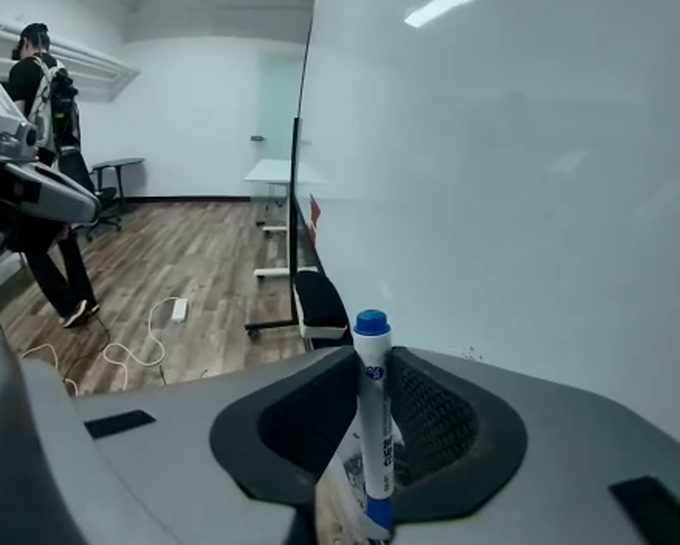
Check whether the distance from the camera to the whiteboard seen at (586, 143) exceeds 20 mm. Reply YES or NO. YES
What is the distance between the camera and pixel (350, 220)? 262 mm
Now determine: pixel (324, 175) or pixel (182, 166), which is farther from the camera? pixel (182, 166)
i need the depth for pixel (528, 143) 58 mm
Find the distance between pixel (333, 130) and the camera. 318 mm
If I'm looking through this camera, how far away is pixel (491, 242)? 84 mm
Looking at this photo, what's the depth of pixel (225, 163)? 3005 mm
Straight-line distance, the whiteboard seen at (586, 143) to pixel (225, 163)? 3735 mm
